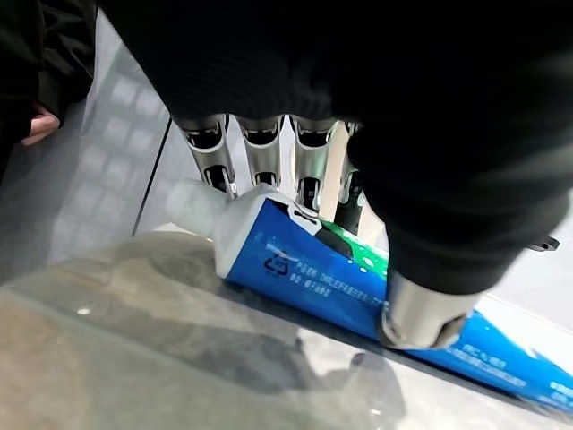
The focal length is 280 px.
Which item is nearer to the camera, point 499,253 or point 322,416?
point 499,253

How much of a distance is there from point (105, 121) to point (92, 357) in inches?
23.18

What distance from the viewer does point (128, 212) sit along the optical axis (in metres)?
0.565

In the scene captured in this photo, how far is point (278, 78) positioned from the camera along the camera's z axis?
68 mm

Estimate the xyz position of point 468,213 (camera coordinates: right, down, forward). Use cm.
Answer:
(4.2, -0.4, 6.6)

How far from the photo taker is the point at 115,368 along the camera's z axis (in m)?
0.087

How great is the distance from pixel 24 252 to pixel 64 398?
2.327 ft

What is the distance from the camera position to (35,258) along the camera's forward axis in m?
0.582

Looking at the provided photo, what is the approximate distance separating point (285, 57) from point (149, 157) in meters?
0.569

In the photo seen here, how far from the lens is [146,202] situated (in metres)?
0.560

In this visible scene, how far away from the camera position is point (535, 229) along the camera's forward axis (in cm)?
7.0

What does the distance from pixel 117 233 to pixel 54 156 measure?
187mm

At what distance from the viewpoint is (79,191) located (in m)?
0.556

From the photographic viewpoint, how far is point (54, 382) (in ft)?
0.248

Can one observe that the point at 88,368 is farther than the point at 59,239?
No

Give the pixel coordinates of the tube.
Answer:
[296, 269]

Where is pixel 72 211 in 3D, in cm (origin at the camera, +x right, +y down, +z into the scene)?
(-44.5, -4.0, 56.4)

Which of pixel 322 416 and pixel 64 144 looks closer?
pixel 322 416
